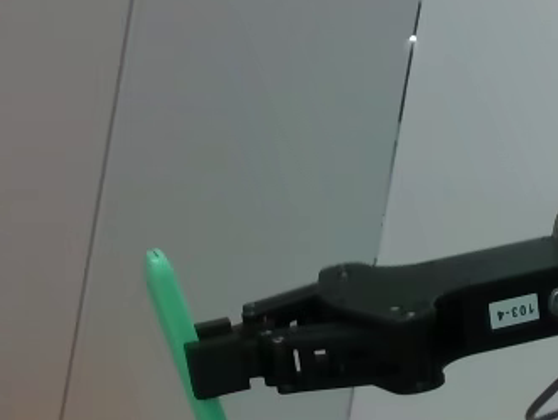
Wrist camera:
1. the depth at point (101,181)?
24 inches.
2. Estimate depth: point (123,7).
24 inches.
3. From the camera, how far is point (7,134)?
21 inches.
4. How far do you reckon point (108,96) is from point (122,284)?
4 inches.
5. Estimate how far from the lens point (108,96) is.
24 inches.
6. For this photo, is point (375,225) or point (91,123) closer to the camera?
Point (91,123).
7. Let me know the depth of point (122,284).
25 inches.
